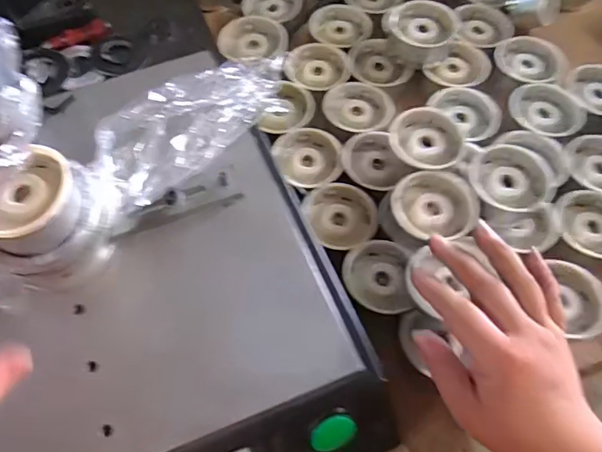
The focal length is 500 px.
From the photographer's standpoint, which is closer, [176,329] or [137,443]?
[137,443]

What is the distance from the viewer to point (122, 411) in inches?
13.12

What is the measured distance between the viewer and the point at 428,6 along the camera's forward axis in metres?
0.549

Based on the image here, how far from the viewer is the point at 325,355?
363 mm

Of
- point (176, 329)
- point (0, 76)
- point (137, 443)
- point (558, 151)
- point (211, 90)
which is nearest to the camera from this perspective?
point (0, 76)

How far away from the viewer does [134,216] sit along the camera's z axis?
364 millimetres

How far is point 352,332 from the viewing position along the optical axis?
0.379m

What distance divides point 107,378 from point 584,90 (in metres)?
0.562

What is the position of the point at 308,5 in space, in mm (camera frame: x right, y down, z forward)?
(6, -265, 591)

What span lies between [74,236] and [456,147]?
344 millimetres

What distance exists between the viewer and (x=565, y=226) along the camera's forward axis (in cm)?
49.3

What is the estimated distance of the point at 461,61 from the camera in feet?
1.865

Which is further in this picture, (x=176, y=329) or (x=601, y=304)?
(x=601, y=304)

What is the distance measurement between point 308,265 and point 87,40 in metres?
0.326

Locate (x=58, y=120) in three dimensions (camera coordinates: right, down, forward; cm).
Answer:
(-22.3, -9.7, 43.5)

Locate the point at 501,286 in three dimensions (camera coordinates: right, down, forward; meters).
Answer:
(0.135, 0.041, 0.355)

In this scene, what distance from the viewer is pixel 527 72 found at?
0.577 m

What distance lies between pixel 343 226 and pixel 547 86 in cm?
28.0

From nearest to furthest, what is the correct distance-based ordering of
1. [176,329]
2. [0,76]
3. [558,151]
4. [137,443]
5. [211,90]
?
[0,76] → [137,443] → [176,329] → [211,90] → [558,151]

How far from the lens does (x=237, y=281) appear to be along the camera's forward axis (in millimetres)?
388

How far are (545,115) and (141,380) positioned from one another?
47.8cm

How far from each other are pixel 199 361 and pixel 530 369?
8.68 inches

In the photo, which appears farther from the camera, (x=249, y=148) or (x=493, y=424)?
(x=249, y=148)
